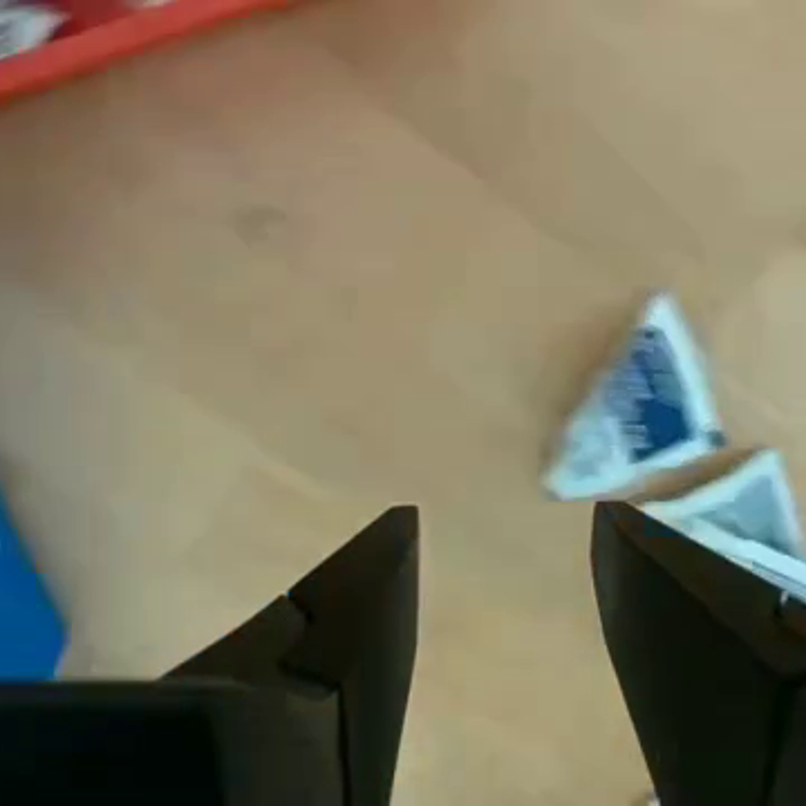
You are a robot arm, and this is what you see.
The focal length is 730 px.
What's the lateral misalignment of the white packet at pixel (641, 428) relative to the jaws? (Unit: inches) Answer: The left-right offset of the white packet at pixel (641, 428) with respect to the end effector is 1.8 inches right.
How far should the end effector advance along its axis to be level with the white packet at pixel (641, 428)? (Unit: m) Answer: In the gripper's forward direction, the gap from the tips to the white packet at pixel (641, 428) measures 0.084 metres.
